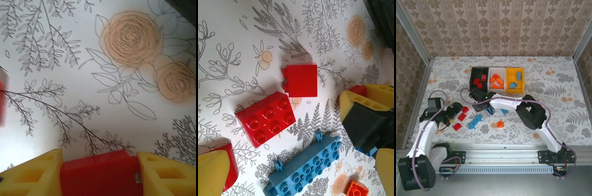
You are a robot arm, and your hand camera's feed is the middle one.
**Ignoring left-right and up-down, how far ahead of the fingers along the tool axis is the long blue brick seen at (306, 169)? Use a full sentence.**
For the fingertips to be even with the long blue brick seen at (306, 169), the arm must advance 5.9 cm.

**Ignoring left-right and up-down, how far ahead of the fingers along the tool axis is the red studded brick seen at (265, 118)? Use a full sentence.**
For the fingertips to be even with the red studded brick seen at (265, 118), the arm must advance 4.9 cm.

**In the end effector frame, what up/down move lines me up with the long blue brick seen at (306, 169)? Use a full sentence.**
The gripper's vertical error to the long blue brick seen at (306, 169), expressed in its own frame, is 8.2 cm down.

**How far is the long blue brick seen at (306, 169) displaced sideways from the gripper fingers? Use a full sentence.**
Taken left-right from the claw, the long blue brick seen at (306, 169) is located 0.6 cm right.

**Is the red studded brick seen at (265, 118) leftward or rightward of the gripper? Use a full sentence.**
The lateral correction needed for the red studded brick seen at (265, 118) is to the left.

